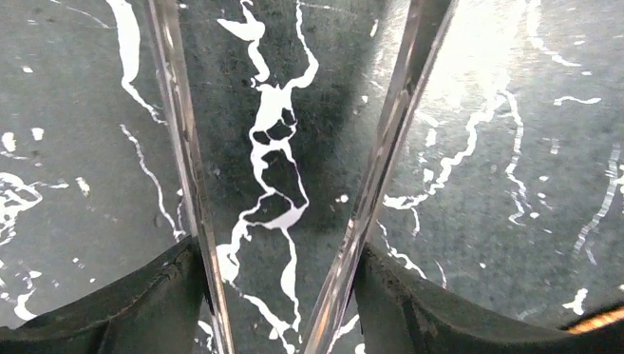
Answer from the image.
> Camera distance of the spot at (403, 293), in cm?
around 9.2cm
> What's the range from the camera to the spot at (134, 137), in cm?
around 14.0cm
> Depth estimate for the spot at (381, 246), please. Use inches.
around 6.7in
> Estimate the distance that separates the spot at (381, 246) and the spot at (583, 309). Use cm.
around 10.5cm
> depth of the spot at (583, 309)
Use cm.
around 19.4cm
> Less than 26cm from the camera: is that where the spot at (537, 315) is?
yes
